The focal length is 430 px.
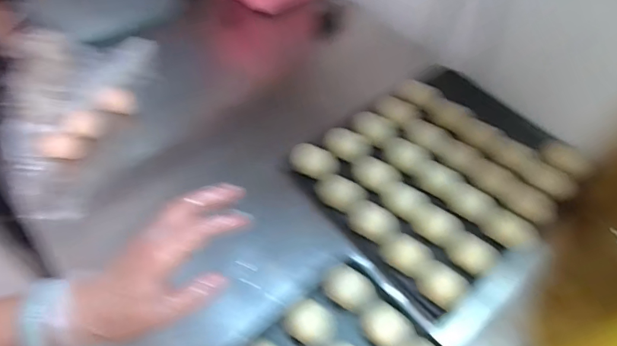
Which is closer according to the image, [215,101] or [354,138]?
[354,138]

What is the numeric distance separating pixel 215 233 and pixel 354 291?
0.286m

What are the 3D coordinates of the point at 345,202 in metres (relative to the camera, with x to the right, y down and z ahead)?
(0.056, 0.046, 0.654)

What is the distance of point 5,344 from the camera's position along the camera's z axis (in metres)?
0.305

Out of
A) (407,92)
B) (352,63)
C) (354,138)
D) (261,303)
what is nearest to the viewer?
(261,303)

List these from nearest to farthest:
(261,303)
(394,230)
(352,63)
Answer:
(261,303)
(394,230)
(352,63)

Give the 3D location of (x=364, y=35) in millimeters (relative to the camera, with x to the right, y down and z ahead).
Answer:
(127, -313, 976)

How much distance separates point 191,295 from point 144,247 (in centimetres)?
5.3

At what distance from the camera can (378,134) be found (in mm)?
734

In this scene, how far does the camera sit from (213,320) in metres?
0.556

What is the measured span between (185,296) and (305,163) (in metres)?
0.376

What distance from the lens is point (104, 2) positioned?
86.5 centimetres

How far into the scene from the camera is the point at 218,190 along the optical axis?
364 millimetres

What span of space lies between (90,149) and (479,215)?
63.0cm

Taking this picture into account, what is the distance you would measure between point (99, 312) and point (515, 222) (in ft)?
1.912

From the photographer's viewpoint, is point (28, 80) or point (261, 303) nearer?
point (261, 303)

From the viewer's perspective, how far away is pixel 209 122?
3.577 feet

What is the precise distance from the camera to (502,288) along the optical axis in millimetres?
661

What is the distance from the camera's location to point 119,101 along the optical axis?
76.3cm

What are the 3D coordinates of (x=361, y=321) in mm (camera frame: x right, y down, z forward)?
(69, 194, 563)

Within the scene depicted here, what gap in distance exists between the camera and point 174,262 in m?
0.329

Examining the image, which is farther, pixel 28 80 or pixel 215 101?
pixel 215 101

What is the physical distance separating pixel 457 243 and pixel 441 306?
9.3cm
